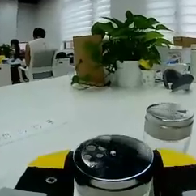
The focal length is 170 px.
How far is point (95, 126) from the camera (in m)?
0.400
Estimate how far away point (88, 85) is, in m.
0.837
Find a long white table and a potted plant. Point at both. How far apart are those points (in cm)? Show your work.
Long white table: at (93, 107), depth ~ 53.9 cm
Potted plant: at (130, 47), depth ~ 75.1 cm
Difference in the image plane ~ 26.6 cm
Depth difference = 75.1 - 53.9 = 21.2 cm
Straight-line distance = sqrt(difference in the image plane**2 + depth difference**2) = sqrt(26.6**2 + 21.2**2) = 34.0 cm
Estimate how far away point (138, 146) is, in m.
0.110
